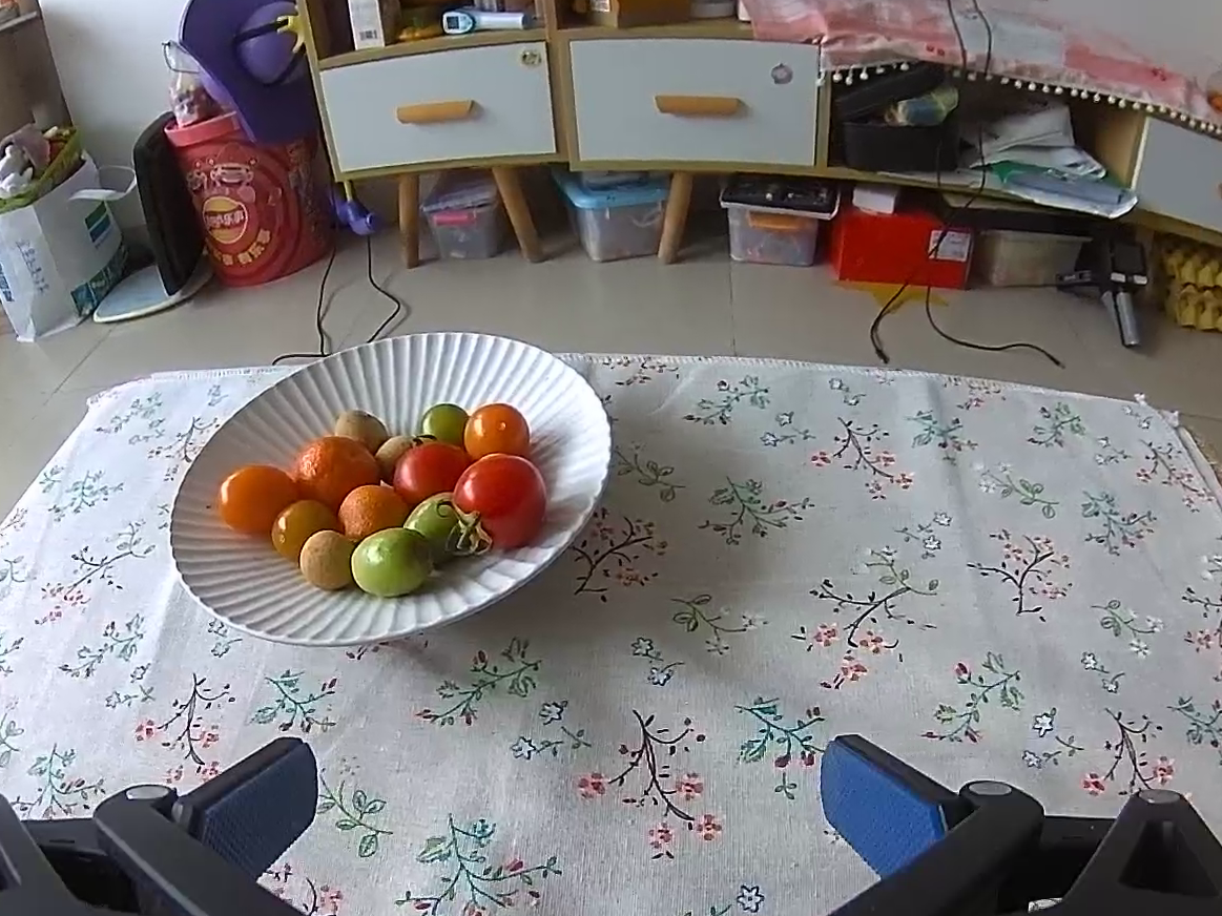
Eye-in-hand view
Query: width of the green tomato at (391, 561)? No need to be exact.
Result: 32 mm
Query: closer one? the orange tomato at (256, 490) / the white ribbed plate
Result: The orange tomato
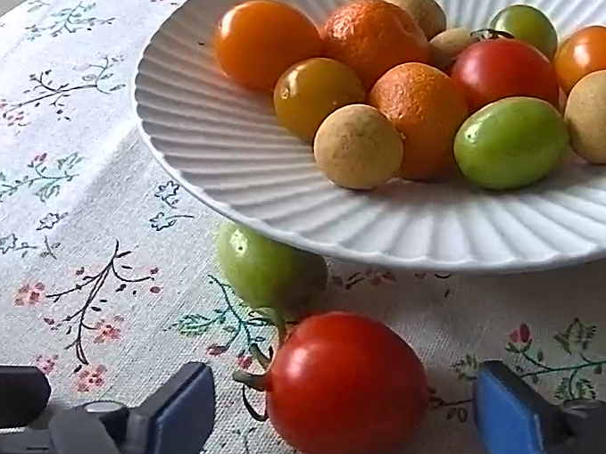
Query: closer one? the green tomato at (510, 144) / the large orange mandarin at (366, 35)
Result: The green tomato
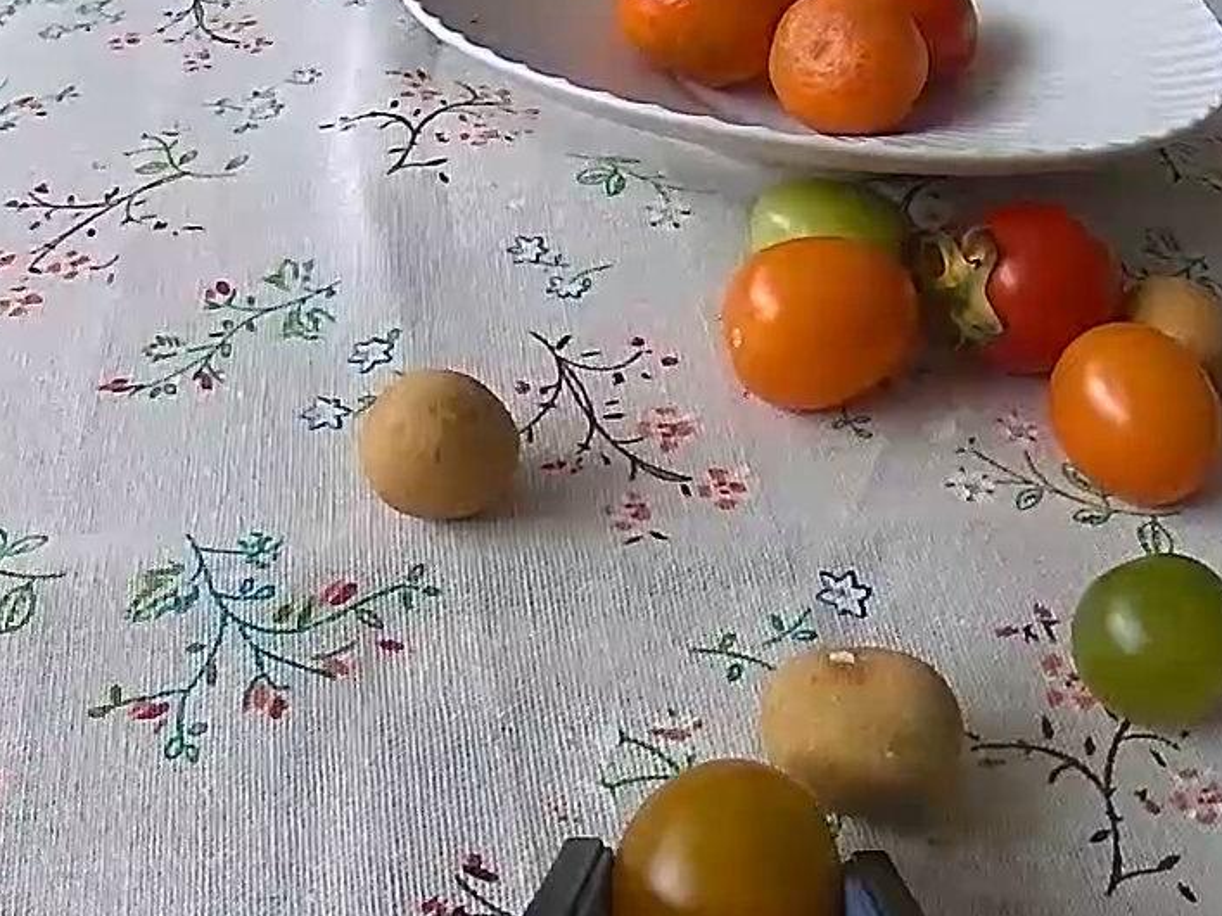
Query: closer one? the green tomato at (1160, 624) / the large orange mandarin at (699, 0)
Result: The green tomato
